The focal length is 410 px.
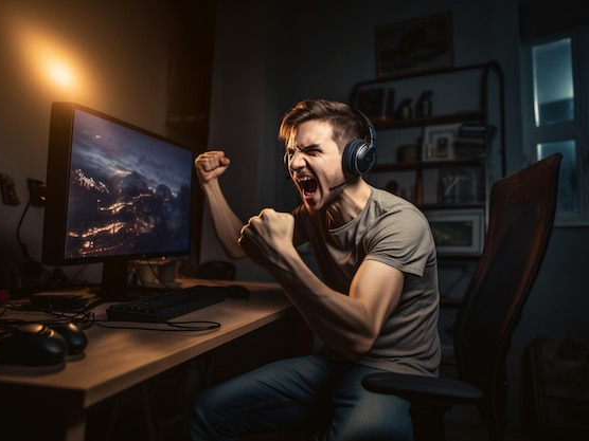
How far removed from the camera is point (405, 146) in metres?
2.96

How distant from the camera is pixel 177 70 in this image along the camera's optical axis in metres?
2.82

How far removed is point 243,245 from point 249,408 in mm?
472

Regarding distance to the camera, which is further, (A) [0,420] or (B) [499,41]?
(B) [499,41]

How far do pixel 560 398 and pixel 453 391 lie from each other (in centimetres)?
209

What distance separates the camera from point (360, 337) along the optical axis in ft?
2.73

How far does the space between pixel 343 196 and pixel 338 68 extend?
2.46m

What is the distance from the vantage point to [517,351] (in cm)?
264

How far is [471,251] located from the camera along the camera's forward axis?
2709mm

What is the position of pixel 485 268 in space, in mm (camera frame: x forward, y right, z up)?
(1013, 462, -115)

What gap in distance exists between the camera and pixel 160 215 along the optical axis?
139 centimetres

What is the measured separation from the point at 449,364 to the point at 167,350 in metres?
2.21

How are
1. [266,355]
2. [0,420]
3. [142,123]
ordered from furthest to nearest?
1. [142,123]
2. [266,355]
3. [0,420]

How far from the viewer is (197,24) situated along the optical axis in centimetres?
304

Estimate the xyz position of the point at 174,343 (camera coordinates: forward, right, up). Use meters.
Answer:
(0.77, -0.22, -0.23)

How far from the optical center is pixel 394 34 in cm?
318

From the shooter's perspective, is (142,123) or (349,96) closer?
(142,123)

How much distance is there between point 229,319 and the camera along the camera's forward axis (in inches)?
39.6

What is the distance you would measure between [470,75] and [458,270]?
1359 mm

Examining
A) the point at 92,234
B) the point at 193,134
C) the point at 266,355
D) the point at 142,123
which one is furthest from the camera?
the point at 193,134

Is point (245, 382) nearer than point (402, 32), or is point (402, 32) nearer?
point (245, 382)

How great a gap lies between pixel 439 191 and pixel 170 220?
1982 millimetres

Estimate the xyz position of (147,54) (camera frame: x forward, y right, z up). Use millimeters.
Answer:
(2562, -914, 1035)
